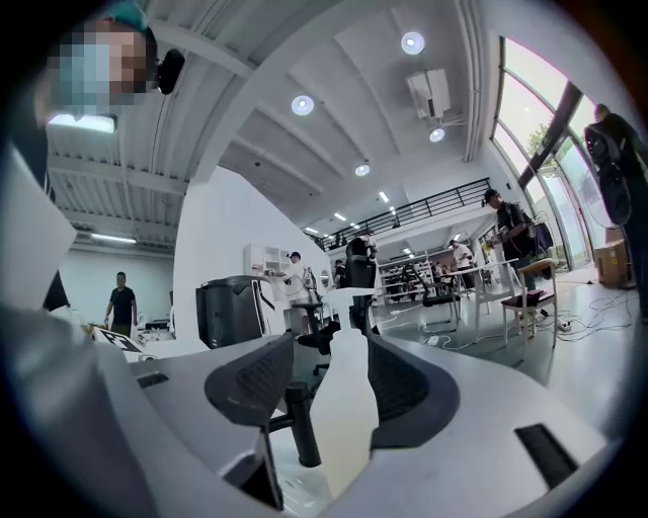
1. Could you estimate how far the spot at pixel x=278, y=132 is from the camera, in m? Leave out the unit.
3.92
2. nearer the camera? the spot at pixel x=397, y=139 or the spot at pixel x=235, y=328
spot at pixel x=235, y=328
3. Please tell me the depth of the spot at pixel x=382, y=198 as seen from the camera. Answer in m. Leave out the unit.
6.80
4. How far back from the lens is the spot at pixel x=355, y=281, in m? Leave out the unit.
1.02
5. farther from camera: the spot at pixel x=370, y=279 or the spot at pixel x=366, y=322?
spot at pixel x=370, y=279
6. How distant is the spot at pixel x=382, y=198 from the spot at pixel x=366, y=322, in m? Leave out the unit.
7.05
